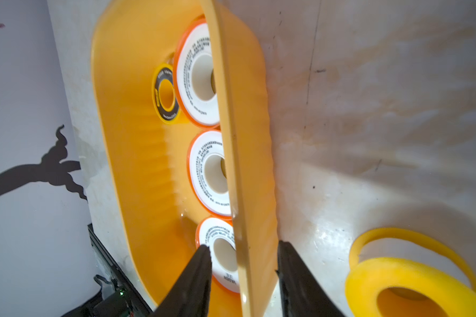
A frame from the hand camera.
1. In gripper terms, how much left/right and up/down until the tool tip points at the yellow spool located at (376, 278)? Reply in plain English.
2.7 inches to the right and 0.3 inches down in the tool frame.
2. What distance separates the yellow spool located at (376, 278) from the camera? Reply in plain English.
Looks like 3.7 inches.
